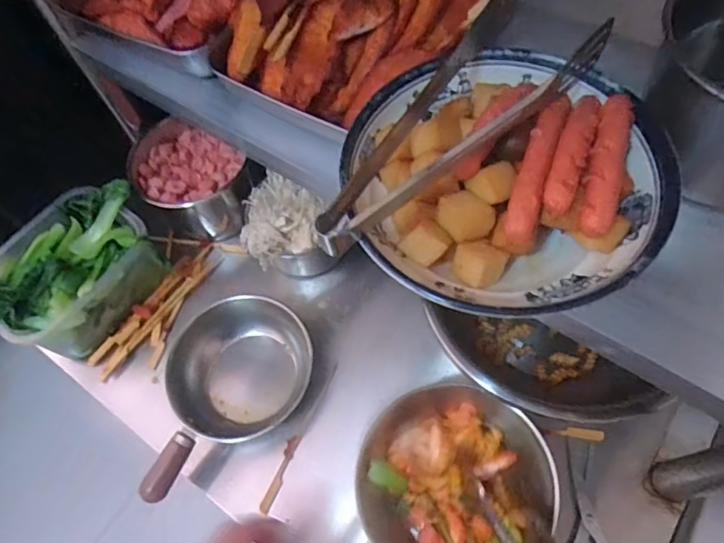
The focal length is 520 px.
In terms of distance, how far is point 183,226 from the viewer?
28.19 inches

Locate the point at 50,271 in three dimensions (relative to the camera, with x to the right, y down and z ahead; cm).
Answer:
(-35.3, 0.0, 58.6)

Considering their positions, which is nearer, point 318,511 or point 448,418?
point 448,418

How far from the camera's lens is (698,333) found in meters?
0.381

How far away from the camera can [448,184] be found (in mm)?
351

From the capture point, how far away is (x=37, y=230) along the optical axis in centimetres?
63.4

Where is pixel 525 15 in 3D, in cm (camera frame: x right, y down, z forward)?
(15.5, -24.2, 48.8)

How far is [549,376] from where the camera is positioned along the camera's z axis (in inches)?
22.79

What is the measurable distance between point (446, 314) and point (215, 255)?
31.6cm

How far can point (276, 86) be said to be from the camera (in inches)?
17.80

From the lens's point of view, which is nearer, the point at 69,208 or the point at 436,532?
the point at 436,532

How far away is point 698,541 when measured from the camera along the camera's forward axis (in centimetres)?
56.9

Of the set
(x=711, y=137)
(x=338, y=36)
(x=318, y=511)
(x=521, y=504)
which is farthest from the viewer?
(x=318, y=511)

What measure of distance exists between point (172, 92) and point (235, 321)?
0.258 m

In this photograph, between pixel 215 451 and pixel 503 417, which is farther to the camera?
pixel 215 451

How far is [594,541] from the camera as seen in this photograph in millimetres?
500

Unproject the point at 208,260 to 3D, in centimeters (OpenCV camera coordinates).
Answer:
(-20.5, -1.4, 69.0)

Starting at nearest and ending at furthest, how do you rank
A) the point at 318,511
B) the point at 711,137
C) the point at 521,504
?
the point at 711,137 → the point at 521,504 → the point at 318,511

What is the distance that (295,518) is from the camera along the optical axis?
596 millimetres

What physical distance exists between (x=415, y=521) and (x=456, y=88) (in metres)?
0.414

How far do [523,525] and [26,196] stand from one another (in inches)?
29.92

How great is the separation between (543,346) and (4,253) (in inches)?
25.45

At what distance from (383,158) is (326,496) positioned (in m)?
0.439
